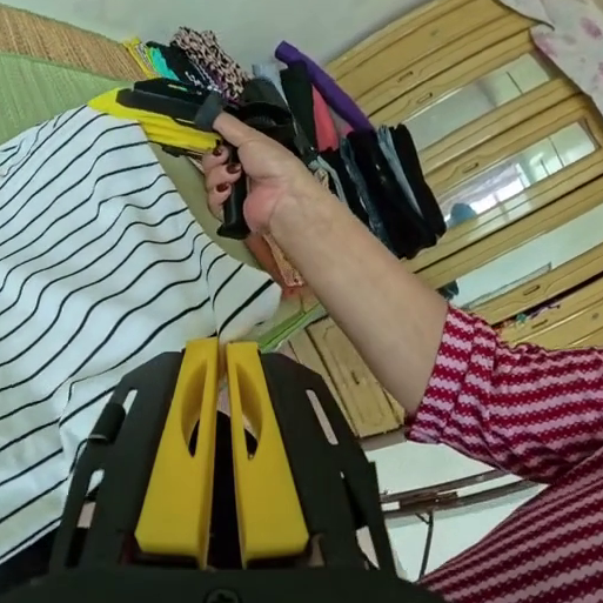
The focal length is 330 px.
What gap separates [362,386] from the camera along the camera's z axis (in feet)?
5.509

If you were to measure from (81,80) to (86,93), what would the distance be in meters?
0.051

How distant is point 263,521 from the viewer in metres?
0.060

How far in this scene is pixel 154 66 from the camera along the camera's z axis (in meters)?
0.723

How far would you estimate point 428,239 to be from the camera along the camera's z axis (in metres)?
0.994

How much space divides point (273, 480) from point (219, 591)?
31mm

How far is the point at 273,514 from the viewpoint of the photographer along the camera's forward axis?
62 mm

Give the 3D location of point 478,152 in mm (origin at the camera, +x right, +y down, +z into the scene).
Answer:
(768, -636, 1263)

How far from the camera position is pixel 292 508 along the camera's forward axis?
64mm

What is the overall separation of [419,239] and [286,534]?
1045 millimetres

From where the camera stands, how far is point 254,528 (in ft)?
0.190

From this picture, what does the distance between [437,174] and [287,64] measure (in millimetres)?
737

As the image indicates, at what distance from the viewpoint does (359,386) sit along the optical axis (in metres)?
1.690

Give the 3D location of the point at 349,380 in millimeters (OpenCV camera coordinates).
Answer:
(261, 401, 1706)

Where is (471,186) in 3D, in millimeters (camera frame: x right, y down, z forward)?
(741, -500, 1321)

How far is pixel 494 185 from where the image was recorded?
1286mm

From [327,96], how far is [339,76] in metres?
0.381
